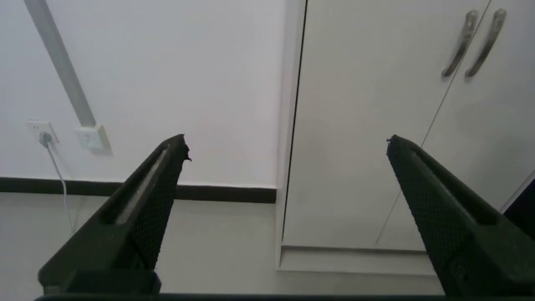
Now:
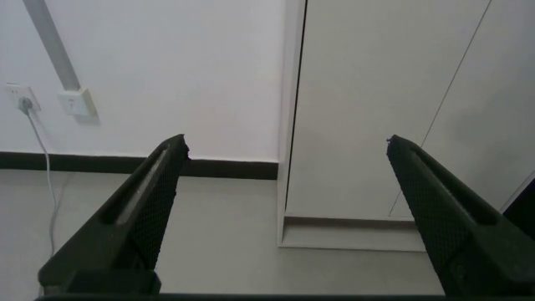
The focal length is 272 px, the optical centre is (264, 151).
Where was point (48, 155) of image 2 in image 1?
[64, 181]
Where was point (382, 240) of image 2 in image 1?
[368, 262]
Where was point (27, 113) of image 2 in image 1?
[46, 146]
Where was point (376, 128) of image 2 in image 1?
[361, 180]
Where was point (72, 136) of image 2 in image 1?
[86, 165]
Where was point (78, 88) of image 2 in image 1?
[93, 124]
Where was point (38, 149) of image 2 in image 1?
[55, 176]
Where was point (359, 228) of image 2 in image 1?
[349, 252]
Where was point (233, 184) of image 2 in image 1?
[235, 207]
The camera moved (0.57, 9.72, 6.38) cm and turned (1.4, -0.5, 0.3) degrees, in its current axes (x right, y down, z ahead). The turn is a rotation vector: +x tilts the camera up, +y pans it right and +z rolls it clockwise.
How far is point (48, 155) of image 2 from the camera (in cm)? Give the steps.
Match in image 1: (64, 181)
Lens distortion: small
Corrected for the turn = (64, 181) rotated by (-1.4, 0.5, -0.3) degrees = (67, 189)
Shift in y = 189 − 155 = 34 px
Pixels from centre = 189 − 151 = 38 px
Depth = (focal length × move down − pixels from centre × move ahead) / shift = (272 × 9.72 − 38 × 6.38) / 34 = (2643.84 − 242.44) / 34 = 2401.4 / 34 = 70.6 cm
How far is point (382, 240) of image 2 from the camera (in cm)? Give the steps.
Match in image 1: (368, 262)
Lens distortion: small
Corrected for the turn = (368, 262) rotated by (-1.4, 0.5, -0.3) degrees = (372, 270)
Shift in y = 270 − 240 = 30 px
Pixels from centre = 270 − 151 = 119 px
Depth = (focal length × move down − pixels from centre × move ahead) / shift = (272 × 9.72 − 119 × 6.38) / 30 = (2643.84 − 759.22) / 30 = 1884.62 / 30 = 62.8 cm
